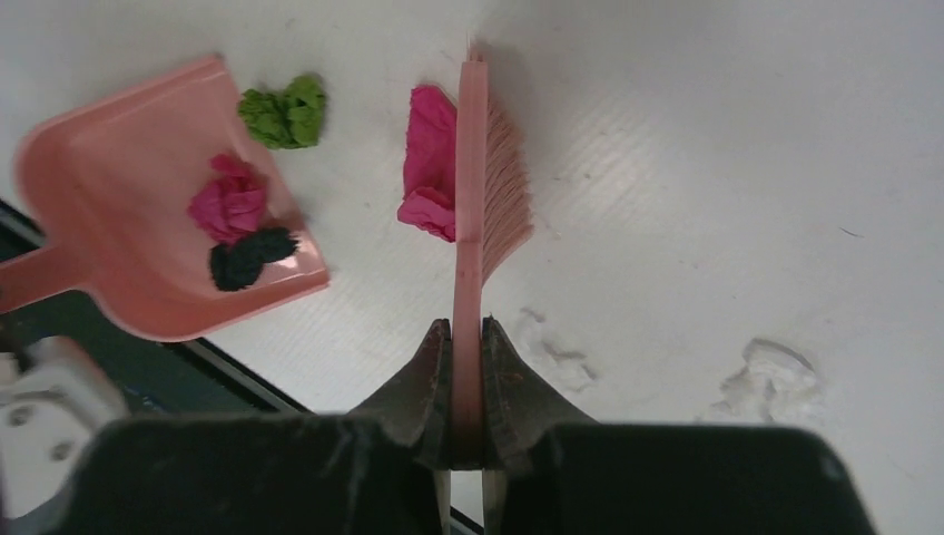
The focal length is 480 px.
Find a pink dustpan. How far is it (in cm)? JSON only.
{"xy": [112, 167], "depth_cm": 29.3}
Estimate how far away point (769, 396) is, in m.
0.305
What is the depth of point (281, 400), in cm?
38.0
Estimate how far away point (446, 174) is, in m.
0.262
